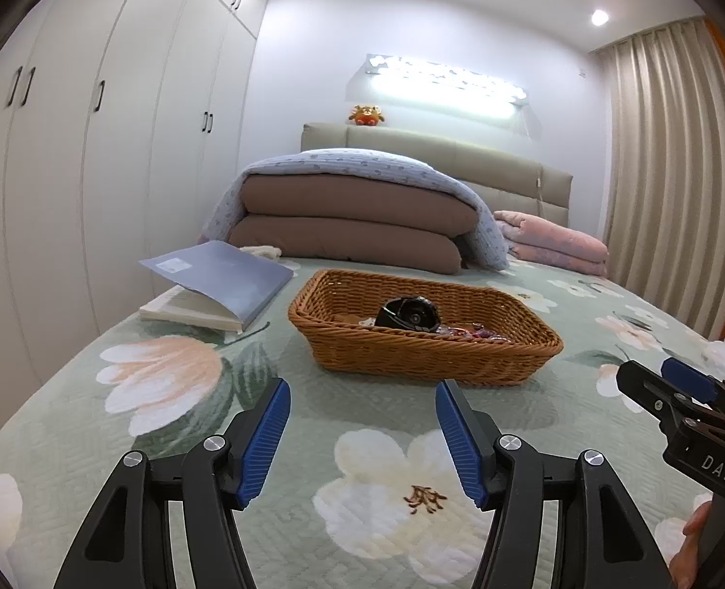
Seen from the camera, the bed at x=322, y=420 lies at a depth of 9 in.
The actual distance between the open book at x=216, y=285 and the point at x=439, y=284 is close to 12 in.
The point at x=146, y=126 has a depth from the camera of 35 in.
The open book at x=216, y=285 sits 15 in from the camera.
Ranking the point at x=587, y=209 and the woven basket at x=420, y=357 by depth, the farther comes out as the point at x=587, y=209.
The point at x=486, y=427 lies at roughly 3 in from the camera.
